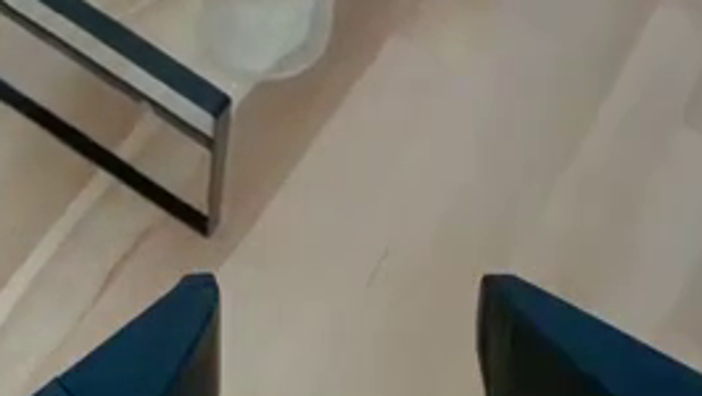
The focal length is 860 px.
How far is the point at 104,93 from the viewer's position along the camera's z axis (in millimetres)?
508

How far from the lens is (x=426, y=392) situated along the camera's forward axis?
1.607 feet

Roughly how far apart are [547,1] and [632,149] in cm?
11.5

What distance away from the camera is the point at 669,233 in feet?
1.801

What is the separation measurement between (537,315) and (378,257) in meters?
0.416

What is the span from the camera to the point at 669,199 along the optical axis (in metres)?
0.557

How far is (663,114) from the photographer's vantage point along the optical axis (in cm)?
57.6

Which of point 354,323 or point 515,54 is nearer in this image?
point 354,323

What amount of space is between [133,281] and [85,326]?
0.036m

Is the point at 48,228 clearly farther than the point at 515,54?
No

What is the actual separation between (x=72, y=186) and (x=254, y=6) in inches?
7.52

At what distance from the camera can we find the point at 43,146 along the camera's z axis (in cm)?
49.2

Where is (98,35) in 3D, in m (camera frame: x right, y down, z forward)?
(-0.100, -0.064, 0.328)

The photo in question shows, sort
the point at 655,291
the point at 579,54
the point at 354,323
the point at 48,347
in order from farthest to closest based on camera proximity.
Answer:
the point at 579,54 > the point at 655,291 > the point at 354,323 > the point at 48,347

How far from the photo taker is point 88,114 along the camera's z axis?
50.2cm

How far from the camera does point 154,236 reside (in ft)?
1.599

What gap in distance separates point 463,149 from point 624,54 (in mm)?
138

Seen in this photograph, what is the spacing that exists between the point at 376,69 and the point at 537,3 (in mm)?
126

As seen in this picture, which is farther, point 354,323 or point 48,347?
point 354,323

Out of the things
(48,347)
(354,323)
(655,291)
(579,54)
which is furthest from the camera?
(579,54)

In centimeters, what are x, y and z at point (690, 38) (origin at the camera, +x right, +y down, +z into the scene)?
(22.9, -11.0, 60.0)

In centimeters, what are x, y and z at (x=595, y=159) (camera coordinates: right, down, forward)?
(15.2, -2.5, 55.6)

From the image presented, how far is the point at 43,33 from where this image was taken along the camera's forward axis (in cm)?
35.5
